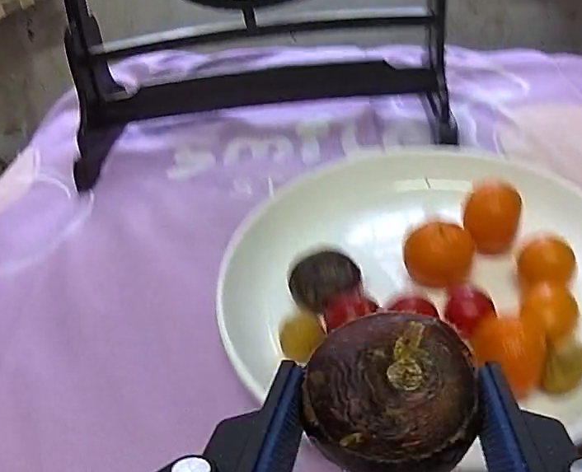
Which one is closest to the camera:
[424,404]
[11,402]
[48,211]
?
[424,404]

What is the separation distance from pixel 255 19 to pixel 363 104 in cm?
14.1

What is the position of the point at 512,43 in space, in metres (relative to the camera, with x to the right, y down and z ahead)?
(0.489, -0.450, 1.021)

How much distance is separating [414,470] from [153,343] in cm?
23.6

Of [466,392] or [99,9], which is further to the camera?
[99,9]

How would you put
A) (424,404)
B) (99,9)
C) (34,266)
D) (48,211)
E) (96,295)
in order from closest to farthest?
(424,404), (96,295), (34,266), (48,211), (99,9)

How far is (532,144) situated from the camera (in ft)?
1.358

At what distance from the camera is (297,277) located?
0.977 ft

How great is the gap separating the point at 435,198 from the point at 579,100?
0.244 meters

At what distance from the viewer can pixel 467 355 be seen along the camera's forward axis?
11.0cm

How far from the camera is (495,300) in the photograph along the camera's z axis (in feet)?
0.944

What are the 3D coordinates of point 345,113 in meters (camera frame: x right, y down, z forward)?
(0.052, -0.122, 0.491)

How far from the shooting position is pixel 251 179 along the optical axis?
0.419 m

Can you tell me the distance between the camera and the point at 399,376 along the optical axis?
10.6 cm

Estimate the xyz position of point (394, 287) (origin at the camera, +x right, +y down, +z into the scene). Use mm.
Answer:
(64, 32, 310)

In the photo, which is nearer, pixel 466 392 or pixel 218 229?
pixel 466 392

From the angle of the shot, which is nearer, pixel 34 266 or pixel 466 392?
pixel 466 392

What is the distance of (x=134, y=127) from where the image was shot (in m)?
0.546

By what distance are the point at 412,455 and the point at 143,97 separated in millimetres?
473

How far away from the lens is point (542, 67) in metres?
0.521

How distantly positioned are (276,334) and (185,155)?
0.797 ft

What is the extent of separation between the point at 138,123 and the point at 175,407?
0.335m

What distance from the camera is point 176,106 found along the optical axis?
492mm
